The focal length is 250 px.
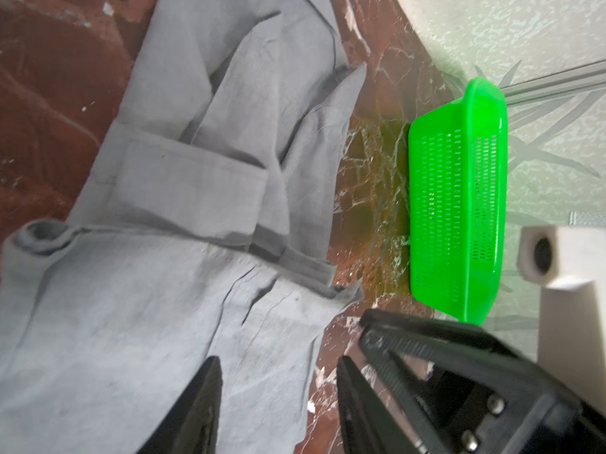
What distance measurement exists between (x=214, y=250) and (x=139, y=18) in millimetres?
156

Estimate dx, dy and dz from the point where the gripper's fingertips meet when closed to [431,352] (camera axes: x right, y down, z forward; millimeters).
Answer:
(76, 11, 47)

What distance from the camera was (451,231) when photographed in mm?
411

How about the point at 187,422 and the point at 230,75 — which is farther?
the point at 230,75

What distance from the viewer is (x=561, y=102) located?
1.878ft

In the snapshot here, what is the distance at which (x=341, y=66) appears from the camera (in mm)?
301

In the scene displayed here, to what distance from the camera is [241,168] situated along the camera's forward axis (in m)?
0.17

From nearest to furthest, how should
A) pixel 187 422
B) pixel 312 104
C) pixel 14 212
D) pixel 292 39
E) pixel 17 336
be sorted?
1. pixel 187 422
2. pixel 17 336
3. pixel 14 212
4. pixel 292 39
5. pixel 312 104

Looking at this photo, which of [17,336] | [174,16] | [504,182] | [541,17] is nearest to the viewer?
[17,336]

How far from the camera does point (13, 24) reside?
0.397ft

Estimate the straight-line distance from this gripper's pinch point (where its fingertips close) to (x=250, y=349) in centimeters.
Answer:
10.9

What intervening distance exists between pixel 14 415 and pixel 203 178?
0.14m

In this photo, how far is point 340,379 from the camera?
3.53 inches

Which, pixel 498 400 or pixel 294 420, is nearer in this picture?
pixel 498 400

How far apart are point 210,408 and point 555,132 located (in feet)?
2.53

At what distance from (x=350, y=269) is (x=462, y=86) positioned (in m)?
0.54

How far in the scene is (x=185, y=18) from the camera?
0.18 meters

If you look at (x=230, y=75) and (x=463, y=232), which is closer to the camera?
(x=230, y=75)

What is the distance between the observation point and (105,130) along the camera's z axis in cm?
15.2

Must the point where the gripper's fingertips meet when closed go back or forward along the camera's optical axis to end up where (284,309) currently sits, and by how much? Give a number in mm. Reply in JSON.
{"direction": "forward", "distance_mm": 94}

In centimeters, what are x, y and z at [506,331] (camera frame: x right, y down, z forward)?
(41.7, 20.1, 56.8)

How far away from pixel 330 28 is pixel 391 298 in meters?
0.38

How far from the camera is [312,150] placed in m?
0.27

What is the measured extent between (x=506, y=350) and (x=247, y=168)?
0.618ft

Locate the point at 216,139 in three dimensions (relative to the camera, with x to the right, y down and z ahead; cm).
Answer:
(-6.0, -5.6, 16.9)

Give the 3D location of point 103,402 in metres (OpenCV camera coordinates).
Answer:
(-0.110, 0.090, 0.130)

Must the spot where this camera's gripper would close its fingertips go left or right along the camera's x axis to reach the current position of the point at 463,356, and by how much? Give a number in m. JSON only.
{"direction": "right", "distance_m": 0.088}
